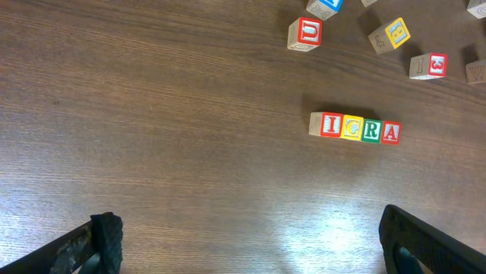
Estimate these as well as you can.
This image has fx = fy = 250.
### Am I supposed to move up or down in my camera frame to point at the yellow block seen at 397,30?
up

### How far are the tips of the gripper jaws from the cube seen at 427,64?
37.5 cm

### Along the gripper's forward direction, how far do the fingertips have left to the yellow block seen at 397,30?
27.5 cm

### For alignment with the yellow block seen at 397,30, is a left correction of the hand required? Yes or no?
no

